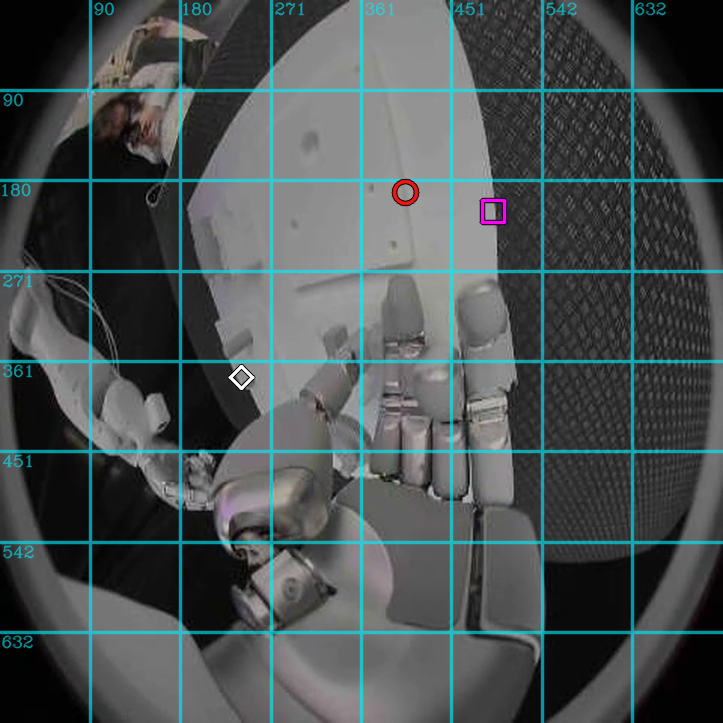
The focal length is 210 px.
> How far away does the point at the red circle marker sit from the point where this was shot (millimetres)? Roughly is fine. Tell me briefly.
102 mm.
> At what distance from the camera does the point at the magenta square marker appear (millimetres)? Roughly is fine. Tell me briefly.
85 mm.
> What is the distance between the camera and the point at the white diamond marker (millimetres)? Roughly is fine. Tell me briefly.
301 mm, roughly.
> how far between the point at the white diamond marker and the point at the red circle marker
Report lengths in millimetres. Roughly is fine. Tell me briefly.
Straight line: 321 mm.
